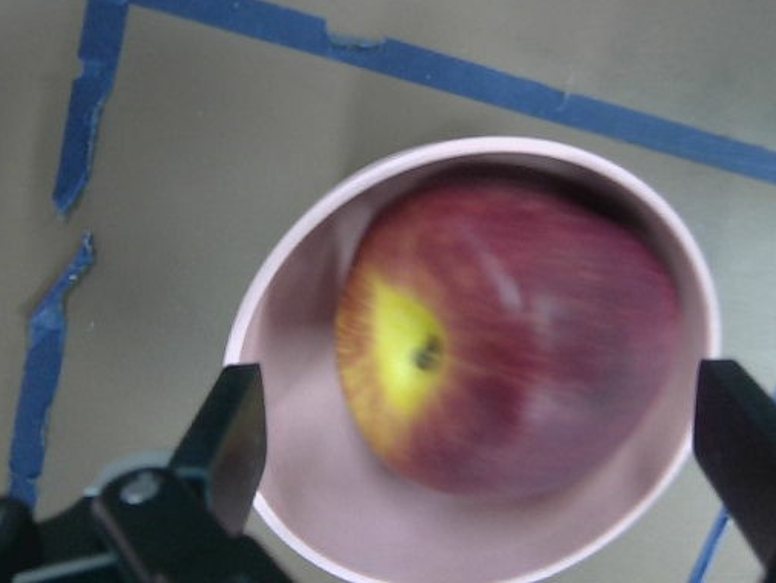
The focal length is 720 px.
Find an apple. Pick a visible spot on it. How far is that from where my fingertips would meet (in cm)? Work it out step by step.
Where the fingertips would meet: pixel (476, 386), depth ≈ 15.9 cm
Apple: pixel (506, 321), depth ≈ 17.4 cm
Forward = object depth - fingertip depth = 17.4 - 15.9 = 1.5 cm
Right of the fingertips ≈ 0.8 cm
Down from the fingertips ≈ -1.2 cm
Straight-line distance = sqrt(forward^2 + right^2 + down^2) = sqrt(1.5^2 + 0.8^2 + (-1.2)^2) = 2.1 cm
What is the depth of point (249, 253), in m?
0.206
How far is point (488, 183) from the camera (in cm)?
19.3
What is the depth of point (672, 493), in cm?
25.6
